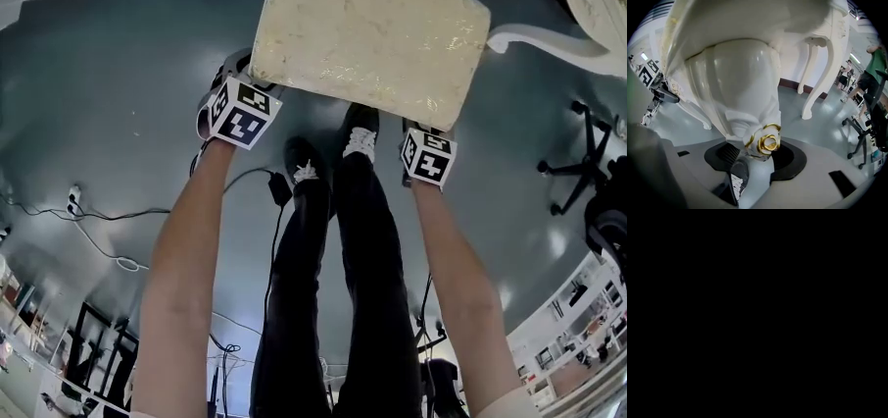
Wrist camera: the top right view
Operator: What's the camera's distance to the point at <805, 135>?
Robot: 33.3 centimeters
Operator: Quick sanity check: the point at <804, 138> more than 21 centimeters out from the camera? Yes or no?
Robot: yes
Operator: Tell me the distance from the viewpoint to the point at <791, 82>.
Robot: 68.2 centimeters
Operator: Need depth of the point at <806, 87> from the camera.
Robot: 62.5 centimeters
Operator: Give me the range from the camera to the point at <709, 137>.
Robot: 30.8 centimeters
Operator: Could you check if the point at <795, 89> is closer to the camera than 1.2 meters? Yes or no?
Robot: yes
